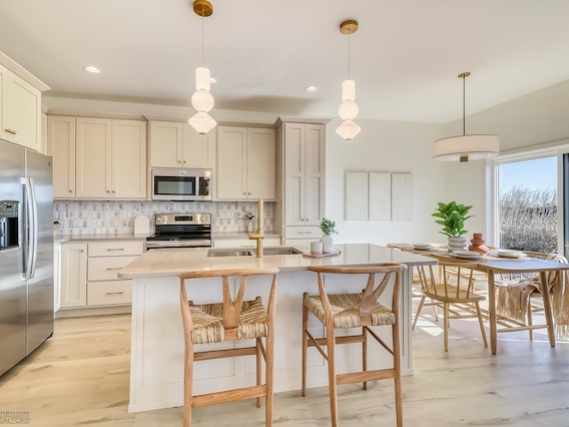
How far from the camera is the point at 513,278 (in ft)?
11.0

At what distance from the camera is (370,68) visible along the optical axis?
9.93 feet

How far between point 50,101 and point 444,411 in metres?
5.05

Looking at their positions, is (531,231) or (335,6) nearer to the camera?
(335,6)

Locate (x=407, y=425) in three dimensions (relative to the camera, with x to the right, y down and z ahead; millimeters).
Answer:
(703, 1213, 1723)

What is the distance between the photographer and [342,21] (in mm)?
2260

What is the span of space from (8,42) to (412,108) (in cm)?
444

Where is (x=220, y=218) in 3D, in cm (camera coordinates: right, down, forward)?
(-89, 6, 430)

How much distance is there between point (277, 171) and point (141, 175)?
67.9 inches

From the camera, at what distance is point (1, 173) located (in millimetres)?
2153

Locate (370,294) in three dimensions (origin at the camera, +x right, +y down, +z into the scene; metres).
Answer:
(0.48, 0.45, 1.68)

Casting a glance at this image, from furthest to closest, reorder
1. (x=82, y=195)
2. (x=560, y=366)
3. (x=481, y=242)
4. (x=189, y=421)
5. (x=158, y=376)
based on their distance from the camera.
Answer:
1. (x=82, y=195)
2. (x=481, y=242)
3. (x=560, y=366)
4. (x=158, y=376)
5. (x=189, y=421)

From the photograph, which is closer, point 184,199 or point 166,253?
point 166,253

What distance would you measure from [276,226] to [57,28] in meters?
2.96

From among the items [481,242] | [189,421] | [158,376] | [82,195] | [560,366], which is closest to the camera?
[189,421]

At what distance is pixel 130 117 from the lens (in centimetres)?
378

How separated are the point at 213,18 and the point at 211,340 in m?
2.18

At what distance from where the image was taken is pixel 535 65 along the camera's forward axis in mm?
2936

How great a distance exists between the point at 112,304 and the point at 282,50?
10.7ft

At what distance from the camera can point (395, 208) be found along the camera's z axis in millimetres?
4733

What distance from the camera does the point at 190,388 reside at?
4.97 feet

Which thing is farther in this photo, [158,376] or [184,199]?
[184,199]

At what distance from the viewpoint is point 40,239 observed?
2.61 meters
